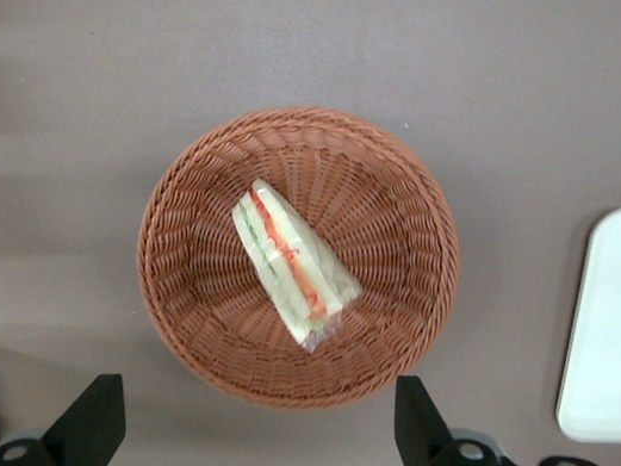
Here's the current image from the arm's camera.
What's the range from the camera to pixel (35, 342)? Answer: 50.3 cm.
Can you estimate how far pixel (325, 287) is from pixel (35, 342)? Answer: 35.8 cm.
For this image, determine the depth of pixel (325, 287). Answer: 35.9 cm.
